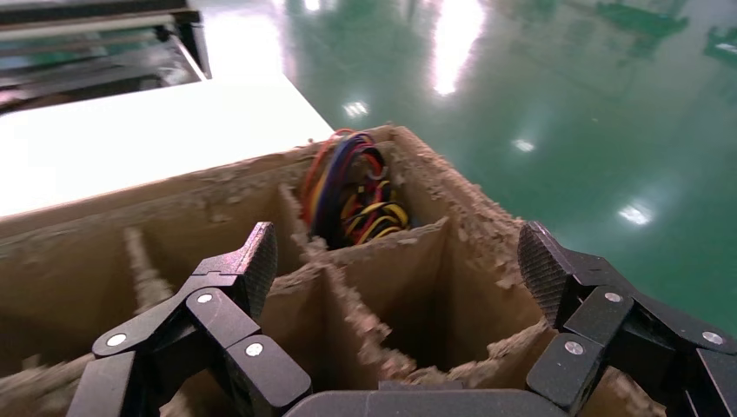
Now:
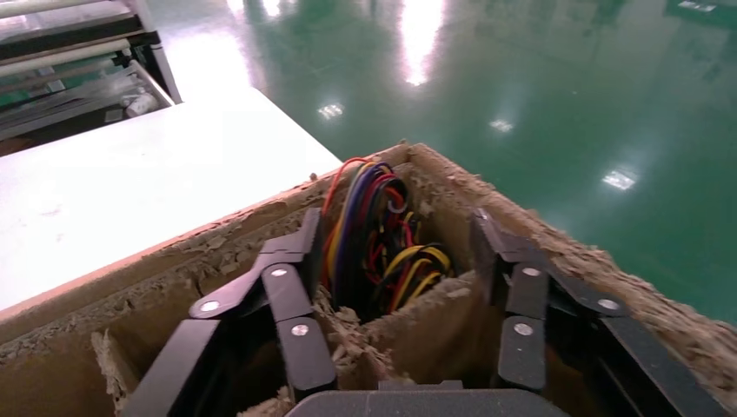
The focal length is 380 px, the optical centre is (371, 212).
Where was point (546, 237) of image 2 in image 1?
[483, 206]
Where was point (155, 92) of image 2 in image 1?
[189, 67]
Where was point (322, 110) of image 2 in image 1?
[345, 106]
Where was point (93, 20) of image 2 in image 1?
out of view
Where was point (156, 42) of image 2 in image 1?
[197, 20]
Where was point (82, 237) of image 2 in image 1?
[110, 184]
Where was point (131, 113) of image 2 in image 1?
[164, 83]
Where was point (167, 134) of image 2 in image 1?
[197, 105]
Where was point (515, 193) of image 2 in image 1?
[521, 209]
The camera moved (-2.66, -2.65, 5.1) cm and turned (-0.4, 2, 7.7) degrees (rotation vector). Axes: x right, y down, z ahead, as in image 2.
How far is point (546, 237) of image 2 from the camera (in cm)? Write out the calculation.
Match in image 1: (483, 206)
Lens distortion: small
Without the rotation = (483, 206) rotated by (0.4, -2, -7.7) degrees = (467, 189)
Parallax in x = 467 − 546 = -79 px
Pixels from centre = 467 − 371 = 96 px
Depth = (focal length × move right − pixels from centre × move ahead) / parallax = (380 × (-2.66) − 96 × 5.1) / (-79) = (-1010.8 − 489.6) / (-79) = -1500.4 / (-79) = 19.0 cm
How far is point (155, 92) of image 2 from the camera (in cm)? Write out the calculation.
Match in image 1: (189, 67)
Lens distortion: small
Without the rotation = (189, 67) rotated by (0.4, -2, -7.7) degrees = (153, 88)
Parallax in y = 88 − 92 = -4 px, too small to triangulate
Depth by eye ≈ 137.6 cm
